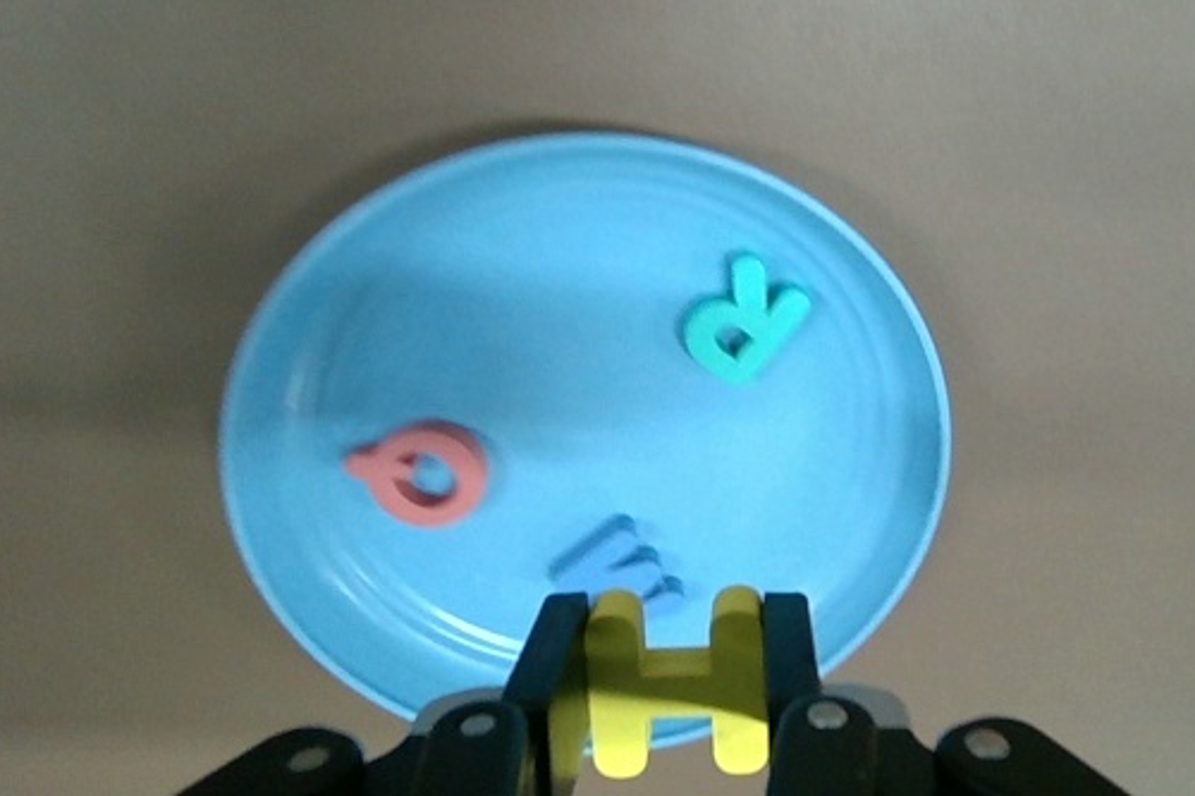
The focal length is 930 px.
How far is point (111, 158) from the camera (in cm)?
22.8
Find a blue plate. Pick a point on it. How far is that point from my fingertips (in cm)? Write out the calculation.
Where the fingertips would meet: pixel (675, 639), depth: about 16.4 cm
Blue plate: pixel (510, 297), depth: about 25.2 cm
Ahead = object depth - fingertip depth = 25.2 - 16.4 = 8.8 cm
Right of the fingertips: about -5.1 cm
Down from the fingertips: about -6.1 cm
Total distance = sqrt(ahead^2 + right^2 + down^2) = sqrt(8.8^2 + (-5.1)^2 + (-6.1)^2) = 11.9 cm
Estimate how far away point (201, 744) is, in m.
0.299
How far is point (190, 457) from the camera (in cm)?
26.1
